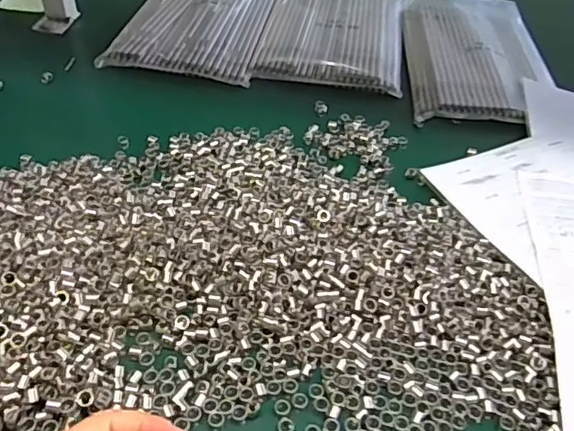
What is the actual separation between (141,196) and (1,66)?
0.31 m

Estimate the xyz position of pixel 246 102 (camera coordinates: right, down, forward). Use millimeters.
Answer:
(-46, -132, 657)

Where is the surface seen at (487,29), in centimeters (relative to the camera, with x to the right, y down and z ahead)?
(28.2, -26.2, 77.3)

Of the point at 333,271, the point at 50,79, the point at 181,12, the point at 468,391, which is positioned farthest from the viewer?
the point at 181,12

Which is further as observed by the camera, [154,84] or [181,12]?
[181,12]

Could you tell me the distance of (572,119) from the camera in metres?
0.64

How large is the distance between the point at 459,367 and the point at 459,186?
20.0 centimetres

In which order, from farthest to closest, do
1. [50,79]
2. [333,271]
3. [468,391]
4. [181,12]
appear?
1. [181,12]
2. [50,79]
3. [333,271]
4. [468,391]

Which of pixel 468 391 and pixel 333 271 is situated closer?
pixel 468 391

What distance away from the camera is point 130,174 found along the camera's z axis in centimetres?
54.1

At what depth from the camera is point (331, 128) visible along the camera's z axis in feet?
2.01

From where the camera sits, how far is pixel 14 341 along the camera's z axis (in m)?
0.40

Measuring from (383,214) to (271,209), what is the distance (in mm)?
99

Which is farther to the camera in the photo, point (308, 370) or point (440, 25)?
point (440, 25)

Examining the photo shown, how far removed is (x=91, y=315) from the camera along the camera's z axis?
16.55 inches

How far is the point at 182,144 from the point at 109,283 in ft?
0.63

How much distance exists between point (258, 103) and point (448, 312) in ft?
1.12

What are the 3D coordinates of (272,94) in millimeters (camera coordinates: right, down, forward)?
(-17, -143, 666)

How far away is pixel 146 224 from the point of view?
480 mm

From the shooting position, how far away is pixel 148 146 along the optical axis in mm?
575

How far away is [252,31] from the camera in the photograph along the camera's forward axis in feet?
2.44

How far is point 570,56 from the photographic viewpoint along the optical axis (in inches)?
35.89

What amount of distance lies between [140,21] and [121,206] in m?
0.35
